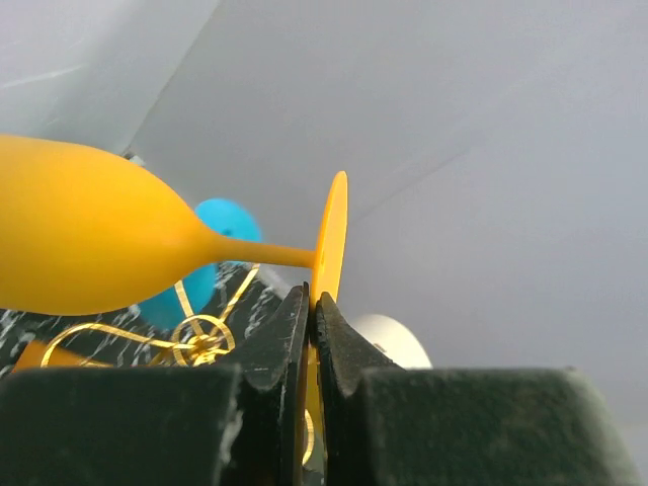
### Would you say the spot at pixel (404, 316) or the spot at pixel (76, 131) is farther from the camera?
the spot at pixel (404, 316)

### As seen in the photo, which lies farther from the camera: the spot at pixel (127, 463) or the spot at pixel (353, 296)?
the spot at pixel (353, 296)

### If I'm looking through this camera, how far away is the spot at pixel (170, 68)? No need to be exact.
0.63 m

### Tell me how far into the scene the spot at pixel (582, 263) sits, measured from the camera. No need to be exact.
0.71 m

